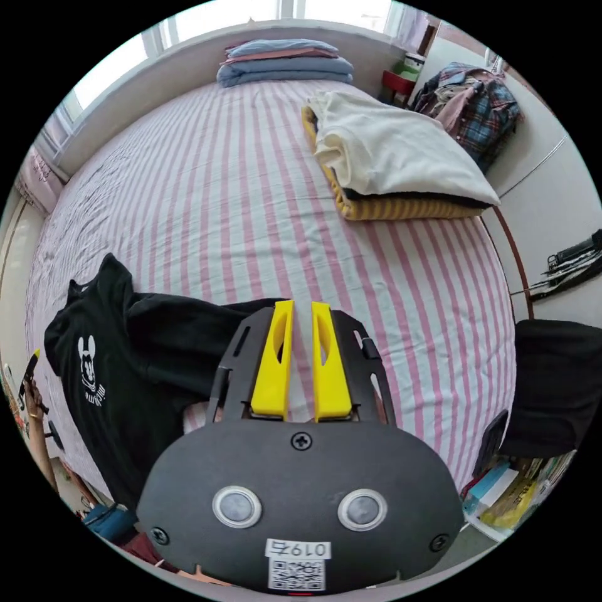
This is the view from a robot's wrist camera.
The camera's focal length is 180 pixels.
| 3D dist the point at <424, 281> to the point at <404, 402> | 20.3 cm |
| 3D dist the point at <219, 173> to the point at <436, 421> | 65.1 cm |
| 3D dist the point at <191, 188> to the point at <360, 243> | 36.9 cm |
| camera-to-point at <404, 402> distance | 22.6 cm |
